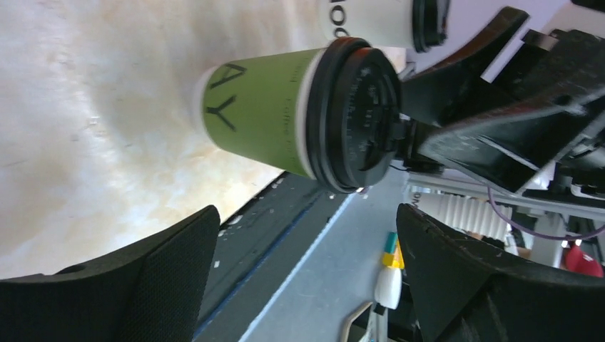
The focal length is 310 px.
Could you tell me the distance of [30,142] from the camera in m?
0.14

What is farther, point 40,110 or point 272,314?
point 272,314

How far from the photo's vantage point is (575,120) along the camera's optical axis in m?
0.18

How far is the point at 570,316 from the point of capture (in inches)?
2.04

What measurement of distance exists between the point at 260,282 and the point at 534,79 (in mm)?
287

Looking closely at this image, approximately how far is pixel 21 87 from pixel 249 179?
16.8 centimetres

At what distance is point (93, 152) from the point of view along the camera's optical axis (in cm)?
16.4

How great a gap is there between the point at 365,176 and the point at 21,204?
0.560ft

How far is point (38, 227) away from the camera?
149 millimetres

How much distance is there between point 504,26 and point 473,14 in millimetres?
444

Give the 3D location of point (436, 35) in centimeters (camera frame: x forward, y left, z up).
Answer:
(28.3, -12.0, 12.6)

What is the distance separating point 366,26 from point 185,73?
19.0 cm

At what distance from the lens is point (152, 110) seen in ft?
0.62

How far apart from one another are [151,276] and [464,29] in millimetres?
707

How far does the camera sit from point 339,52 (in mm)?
152

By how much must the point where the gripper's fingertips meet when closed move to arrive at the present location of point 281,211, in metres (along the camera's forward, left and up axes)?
(0.179, 0.028, -0.023)

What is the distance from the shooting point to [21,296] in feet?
0.15

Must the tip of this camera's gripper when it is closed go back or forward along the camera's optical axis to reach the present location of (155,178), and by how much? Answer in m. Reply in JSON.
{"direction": "forward", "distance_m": 0.048}

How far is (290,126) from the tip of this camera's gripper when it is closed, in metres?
0.04

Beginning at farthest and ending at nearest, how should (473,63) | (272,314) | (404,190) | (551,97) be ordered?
(404,190), (272,314), (473,63), (551,97)

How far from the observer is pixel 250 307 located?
304 millimetres

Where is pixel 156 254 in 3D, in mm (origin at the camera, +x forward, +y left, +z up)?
(87, 43, -24)

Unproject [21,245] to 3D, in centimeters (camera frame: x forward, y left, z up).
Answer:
(14.4, 13.5, -3.5)

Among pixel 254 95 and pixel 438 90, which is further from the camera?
pixel 438 90

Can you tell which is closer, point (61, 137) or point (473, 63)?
point (61, 137)

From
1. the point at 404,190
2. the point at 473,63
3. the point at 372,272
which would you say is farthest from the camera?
the point at 404,190

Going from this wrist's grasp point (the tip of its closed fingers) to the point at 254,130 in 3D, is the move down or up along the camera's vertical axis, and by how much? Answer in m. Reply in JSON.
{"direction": "up", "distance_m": 0.043}
